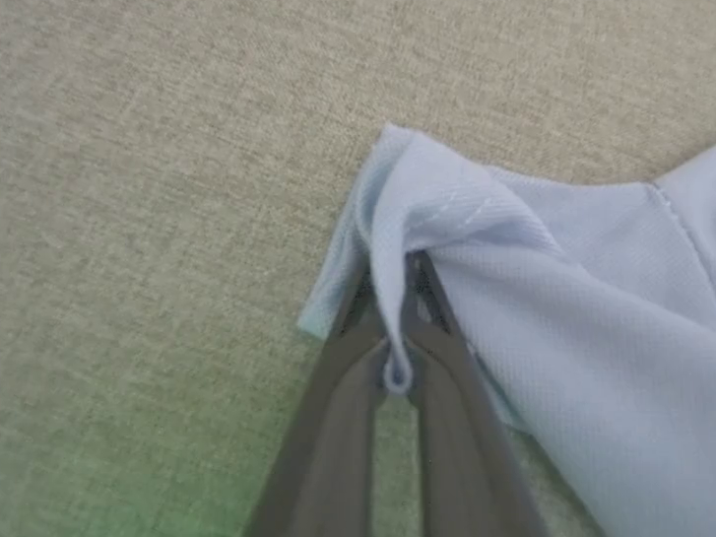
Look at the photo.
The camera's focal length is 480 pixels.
Which one is more distant from the lens: the point at (470,52) or the point at (697,364)?
point at (470,52)

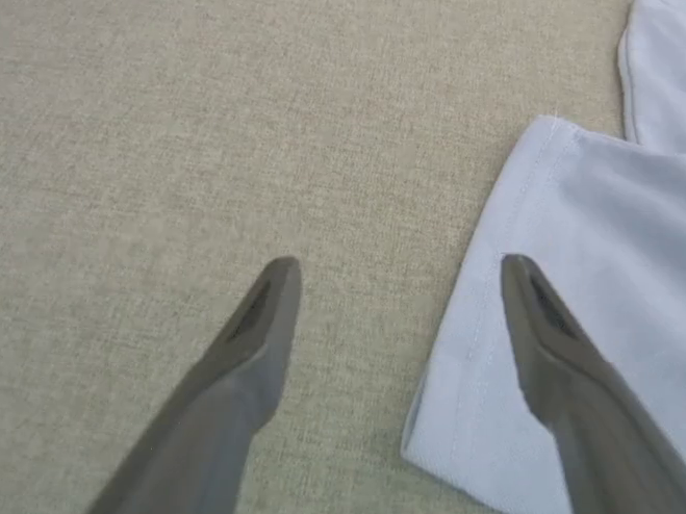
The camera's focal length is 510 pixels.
Which one is more distant from the lens: the point at (232,230) or the point at (491,447)?
point at (232,230)

